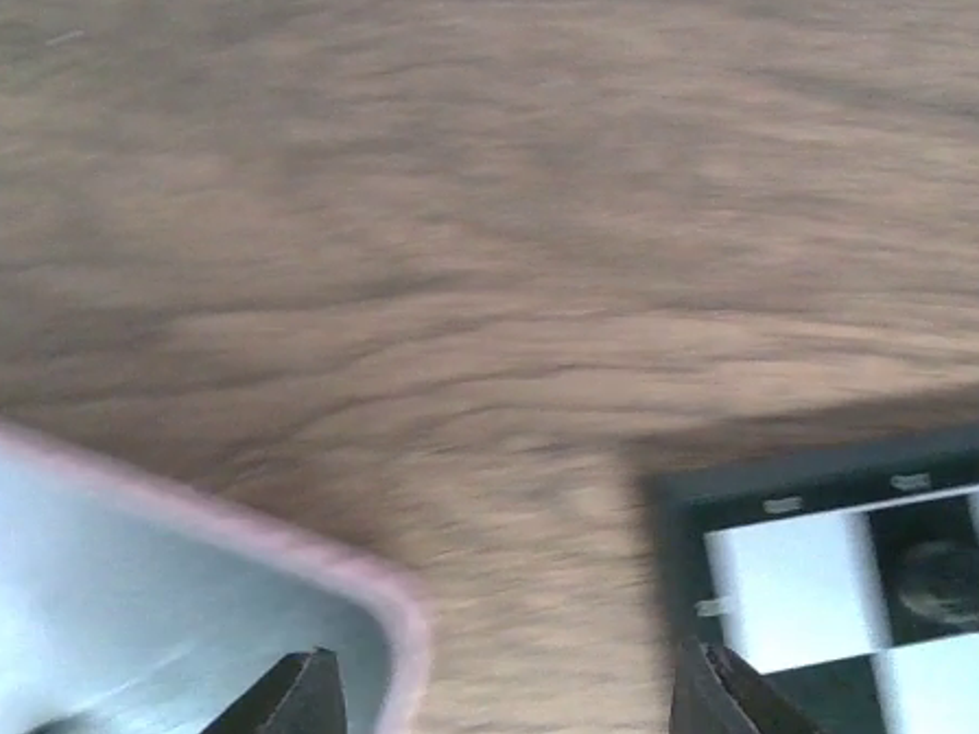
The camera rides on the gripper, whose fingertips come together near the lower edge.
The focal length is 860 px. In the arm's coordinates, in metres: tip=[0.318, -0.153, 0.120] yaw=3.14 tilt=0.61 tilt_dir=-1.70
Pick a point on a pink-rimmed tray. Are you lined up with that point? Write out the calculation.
Pink-rimmed tray: at (370, 621)
Where the gripper would land, going straight down: (472, 612)
Offset right in the image: about -0.024 m
Offset up in the image: about -0.001 m
Image right, in the arm's axes = (cos(yaw), sin(yaw)) = (cos(3.14), sin(3.14)) = (-1.000, 0.002)
Image up, in the arm's axes = (-sin(yaw), cos(yaw)) = (-0.002, -1.000)
Move = offset right * image right + offset up * image up = -0.024 * (-1.000, 0.002) + (-0.001) * (-0.002, -1.000) = (0.024, 0.001) m
Goal = tip + move = (0.318, -0.153) + (0.024, 0.001) = (0.342, -0.152) m
Distance to move = sqrt(0.024^2 + 0.001^2) = 0.024 m
Lined up (within 0.02 m)? 0.024 >= 0.02, so no
